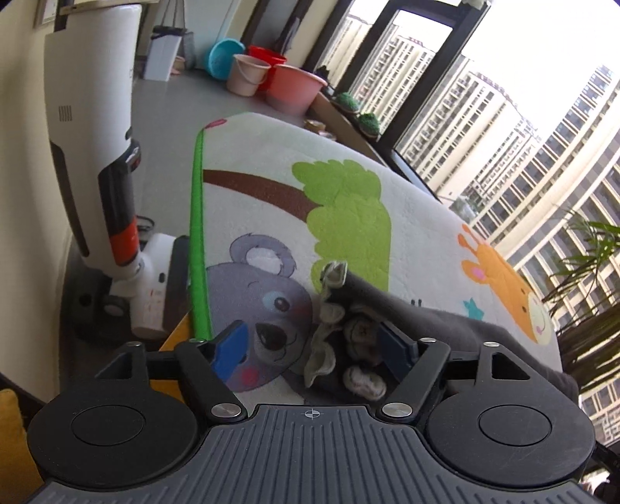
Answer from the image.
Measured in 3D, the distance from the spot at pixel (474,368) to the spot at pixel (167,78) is 219.1 cm.
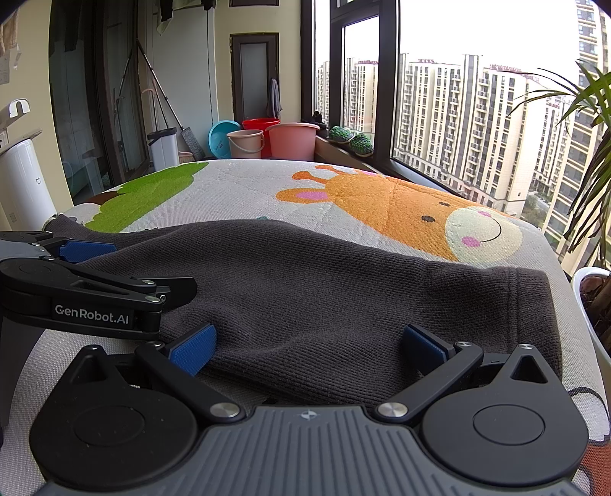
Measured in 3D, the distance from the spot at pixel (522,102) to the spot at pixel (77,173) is 236.6 cm.
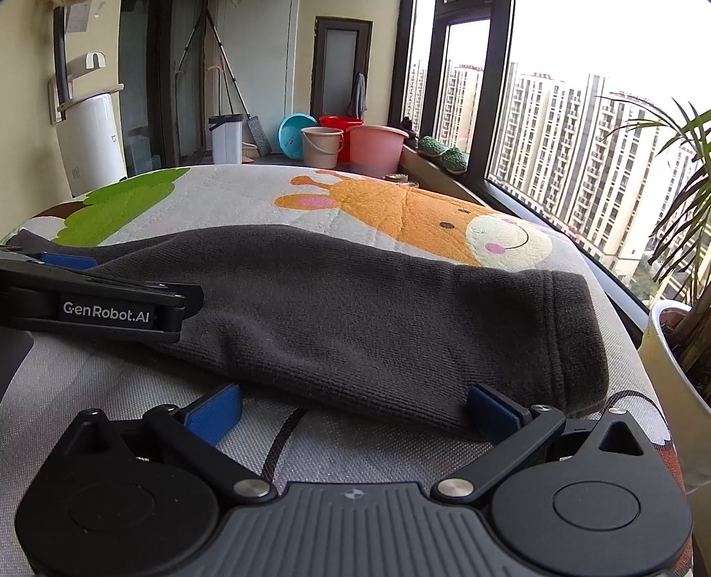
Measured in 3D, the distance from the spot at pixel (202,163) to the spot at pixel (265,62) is 91.0 cm.
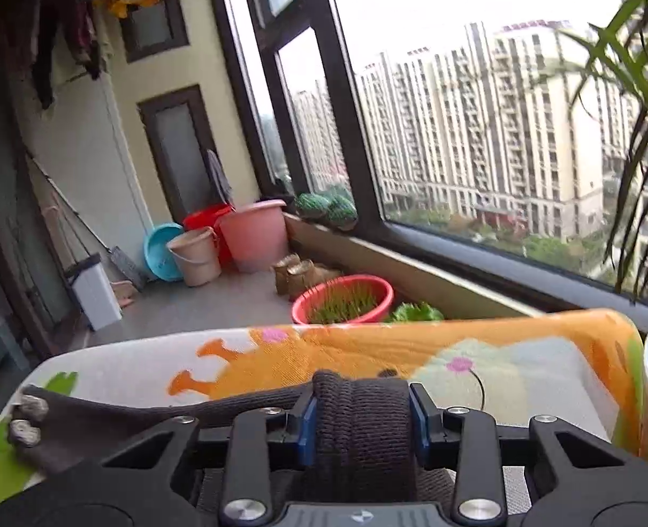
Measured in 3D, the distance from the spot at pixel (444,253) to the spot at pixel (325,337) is 87.7 cm.
